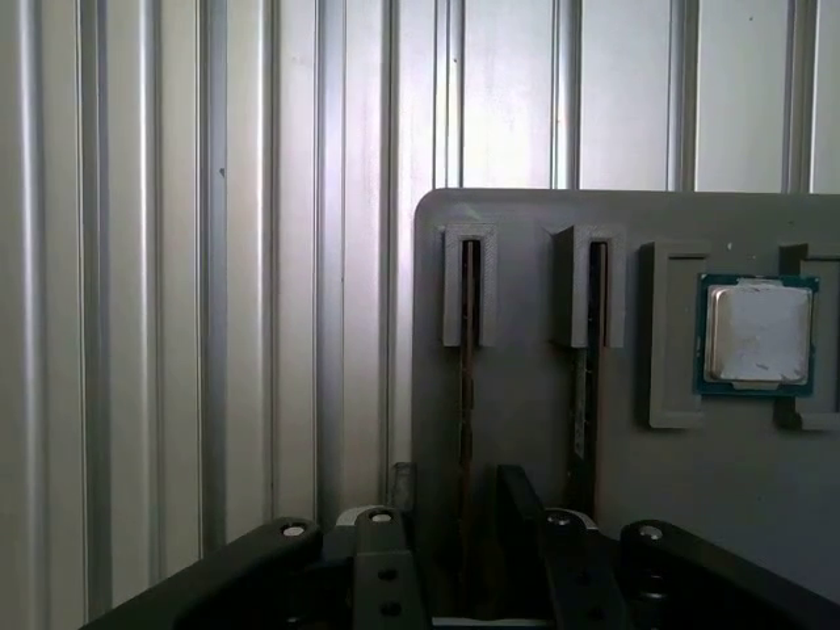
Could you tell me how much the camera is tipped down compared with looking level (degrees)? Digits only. 89
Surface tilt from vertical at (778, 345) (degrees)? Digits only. 88
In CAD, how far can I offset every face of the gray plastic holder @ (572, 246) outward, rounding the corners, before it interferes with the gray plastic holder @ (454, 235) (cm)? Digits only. 1.9
